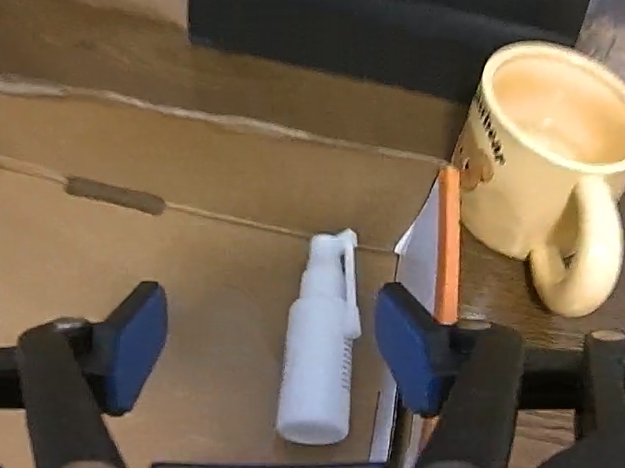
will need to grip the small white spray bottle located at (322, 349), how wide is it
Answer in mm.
I'd estimate 28mm.

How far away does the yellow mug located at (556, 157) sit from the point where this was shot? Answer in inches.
Looks like 10.3in.

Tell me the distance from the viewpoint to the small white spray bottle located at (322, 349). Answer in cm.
Looks like 23.3cm.

